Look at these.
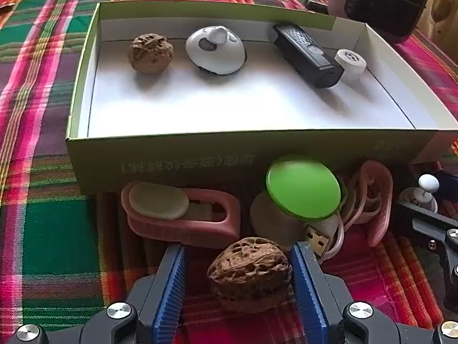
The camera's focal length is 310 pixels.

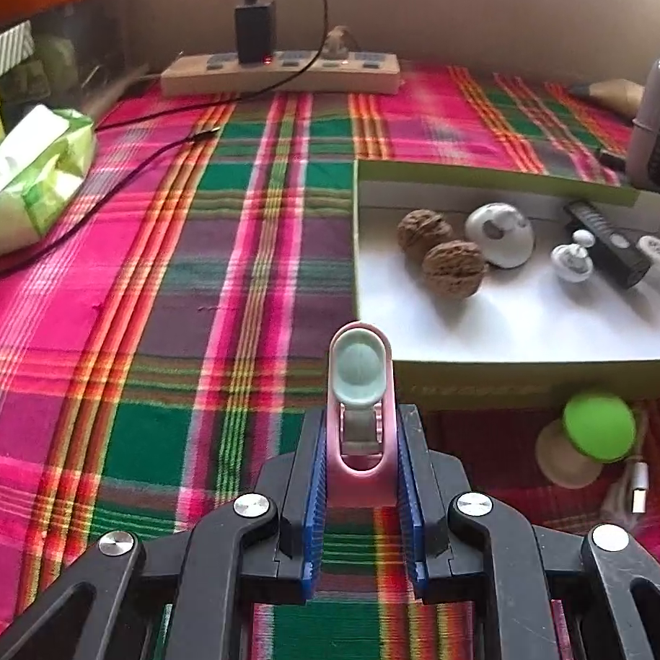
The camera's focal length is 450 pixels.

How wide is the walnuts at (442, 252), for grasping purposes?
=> Close to 31 mm.
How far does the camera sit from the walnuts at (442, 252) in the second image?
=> 212 mm.
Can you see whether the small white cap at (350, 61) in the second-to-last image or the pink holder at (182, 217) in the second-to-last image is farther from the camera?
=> The small white cap is farther.
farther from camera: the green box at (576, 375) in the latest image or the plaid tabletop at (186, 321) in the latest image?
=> The plaid tabletop lies farther out.
